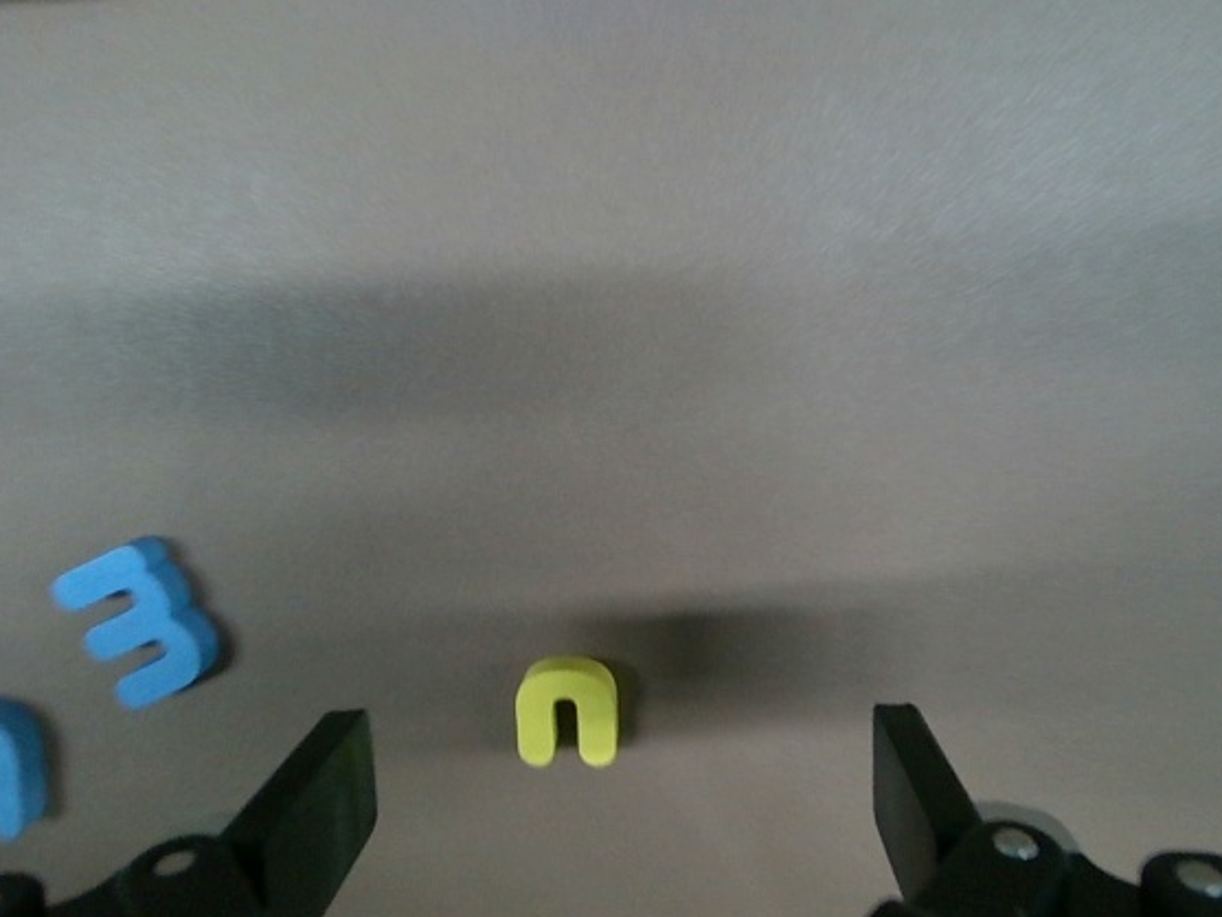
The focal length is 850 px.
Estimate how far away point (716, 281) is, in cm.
19.0
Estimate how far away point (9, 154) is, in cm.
18.8
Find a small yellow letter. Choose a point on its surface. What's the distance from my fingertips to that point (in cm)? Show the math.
Where the fingertips would meet: at (625, 718), depth: about 16.4 cm
Small yellow letter: at (580, 681), depth: about 19.8 cm
Forward = object depth - fingertip depth = 19.8 - 16.4 = 3.4 cm
Right of the fingertips: about -1.3 cm
Down from the fingertips: about 0.4 cm
Distance = sqrt(forward^2 + right^2 + down^2) = sqrt(3.4^2 + (-1.3)^2 + 0.4^2) = 3.7 cm
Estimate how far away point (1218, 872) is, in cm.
9.4
